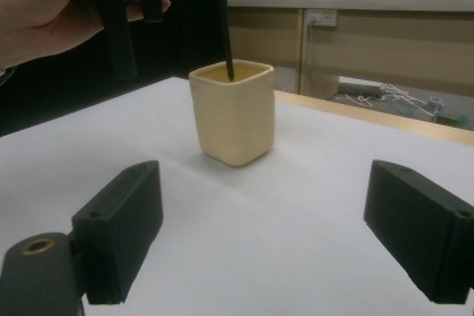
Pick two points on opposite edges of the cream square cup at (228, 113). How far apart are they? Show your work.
Real size ≈ 9.8 cm
Endpoints: (195, 119), (274, 107)
Size in the image = √((274 - 195)² + (119 - 107)²) = 80 px
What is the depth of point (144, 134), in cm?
45.0
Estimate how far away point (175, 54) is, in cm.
104.4
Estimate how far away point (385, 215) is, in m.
0.093
